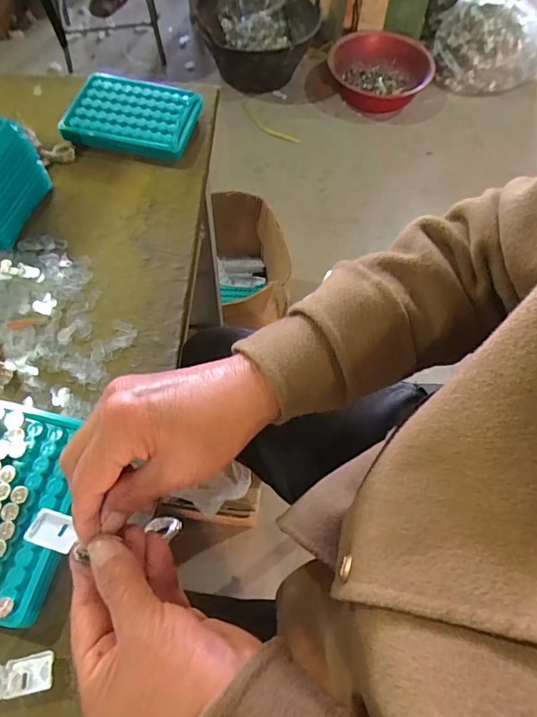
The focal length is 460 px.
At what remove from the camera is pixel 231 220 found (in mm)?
1096

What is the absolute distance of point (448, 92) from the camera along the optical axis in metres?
1.69

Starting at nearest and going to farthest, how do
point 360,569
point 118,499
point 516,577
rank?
point 516,577, point 360,569, point 118,499

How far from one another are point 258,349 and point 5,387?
22.6 cm

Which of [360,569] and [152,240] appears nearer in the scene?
[360,569]

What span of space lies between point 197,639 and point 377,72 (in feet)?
6.21

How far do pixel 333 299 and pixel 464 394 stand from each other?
0.10 m

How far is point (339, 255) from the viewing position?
142.7 centimetres

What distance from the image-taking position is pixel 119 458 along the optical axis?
238 millimetres

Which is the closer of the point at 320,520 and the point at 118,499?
the point at 118,499

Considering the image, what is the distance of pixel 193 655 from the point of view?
21.3cm

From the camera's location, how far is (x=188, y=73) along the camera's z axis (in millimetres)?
1758

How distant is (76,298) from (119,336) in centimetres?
5.7

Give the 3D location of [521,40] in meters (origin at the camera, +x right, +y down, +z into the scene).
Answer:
(0.838, -1.052, 1.535)

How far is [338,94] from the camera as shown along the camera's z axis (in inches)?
65.77

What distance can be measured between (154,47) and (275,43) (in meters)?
0.45

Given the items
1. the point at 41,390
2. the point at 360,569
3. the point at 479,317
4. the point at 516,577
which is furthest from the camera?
the point at 41,390

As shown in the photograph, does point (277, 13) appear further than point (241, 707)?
Yes

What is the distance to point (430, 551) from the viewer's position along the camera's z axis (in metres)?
0.21

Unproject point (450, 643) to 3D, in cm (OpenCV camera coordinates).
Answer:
(7.3, 11.5, 18.8)

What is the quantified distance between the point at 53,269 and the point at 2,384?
0.11 metres

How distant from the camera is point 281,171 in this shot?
149.1 centimetres

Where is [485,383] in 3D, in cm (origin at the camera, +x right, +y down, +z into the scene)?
(9.4, 1.1, 20.1)
